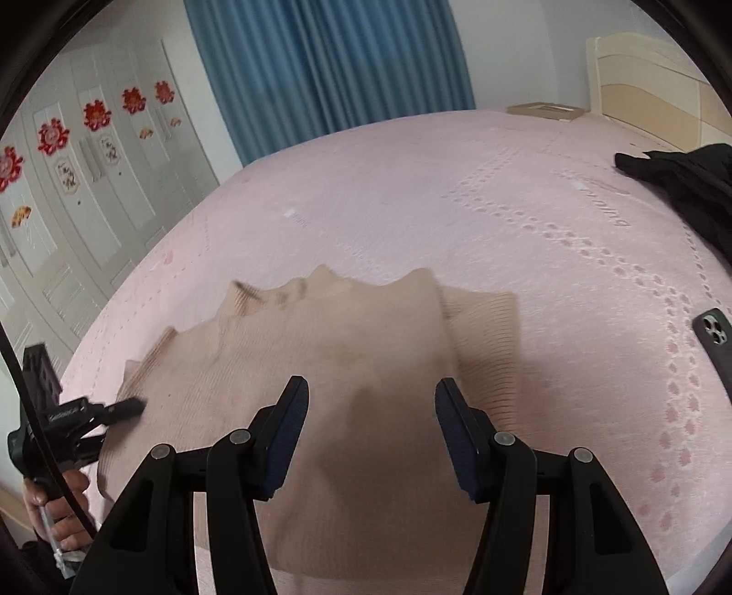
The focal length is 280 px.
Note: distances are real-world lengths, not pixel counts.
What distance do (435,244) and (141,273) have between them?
0.77m

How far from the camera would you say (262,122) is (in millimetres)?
1704

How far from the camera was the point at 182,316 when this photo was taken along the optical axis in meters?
0.35

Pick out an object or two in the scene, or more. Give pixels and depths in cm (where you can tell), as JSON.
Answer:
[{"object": "cream headboard", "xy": [649, 78]}, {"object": "beige ribbed knit sweater", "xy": [329, 365]}, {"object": "pink bedspread", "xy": [458, 192], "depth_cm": 39.8}, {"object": "blue curtain", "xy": [329, 64]}, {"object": "dark phone", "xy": [716, 338]}, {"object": "black garment", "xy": [686, 183]}]

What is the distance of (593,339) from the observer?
170 millimetres

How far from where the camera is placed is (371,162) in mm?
627

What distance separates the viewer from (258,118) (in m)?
1.67

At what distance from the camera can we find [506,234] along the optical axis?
0.29 meters

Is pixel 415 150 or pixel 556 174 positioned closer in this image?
pixel 556 174

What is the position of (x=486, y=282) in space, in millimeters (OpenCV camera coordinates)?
(105, -26, 243)

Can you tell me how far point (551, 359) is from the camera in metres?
0.17

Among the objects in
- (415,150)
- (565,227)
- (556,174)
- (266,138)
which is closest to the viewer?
(565,227)

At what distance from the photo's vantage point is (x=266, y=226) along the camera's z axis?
0.49 m

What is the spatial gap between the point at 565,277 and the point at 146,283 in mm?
779

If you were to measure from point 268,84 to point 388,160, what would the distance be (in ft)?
5.80

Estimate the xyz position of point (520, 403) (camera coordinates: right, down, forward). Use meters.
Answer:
(0.096, 0.059, 0.158)

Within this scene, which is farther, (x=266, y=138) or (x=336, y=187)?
(x=266, y=138)

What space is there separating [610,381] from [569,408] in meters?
0.04
